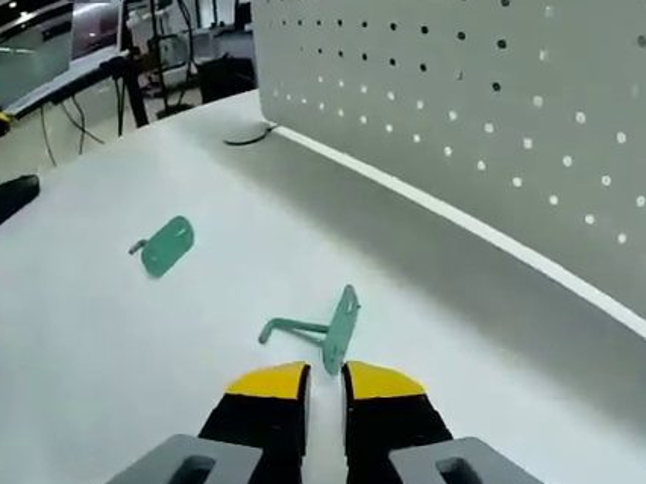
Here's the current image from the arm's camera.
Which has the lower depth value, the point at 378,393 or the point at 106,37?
The point at 378,393
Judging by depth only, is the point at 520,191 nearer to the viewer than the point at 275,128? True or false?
True
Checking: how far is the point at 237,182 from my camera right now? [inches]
About 10.6 inches
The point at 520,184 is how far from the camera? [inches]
About 6.4 inches
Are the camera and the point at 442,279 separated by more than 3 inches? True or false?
True
